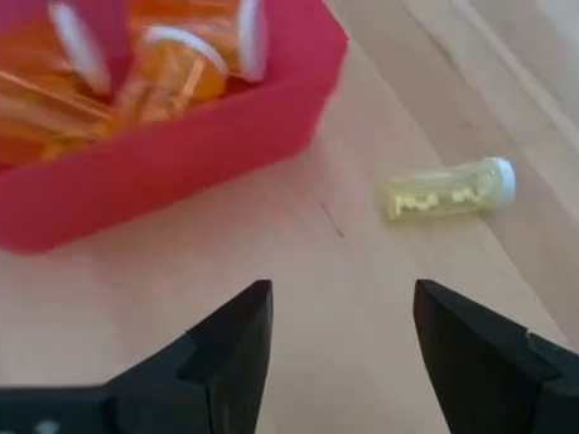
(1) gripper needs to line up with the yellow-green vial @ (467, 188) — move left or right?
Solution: right
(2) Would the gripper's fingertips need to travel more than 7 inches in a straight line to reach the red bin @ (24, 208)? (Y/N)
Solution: N
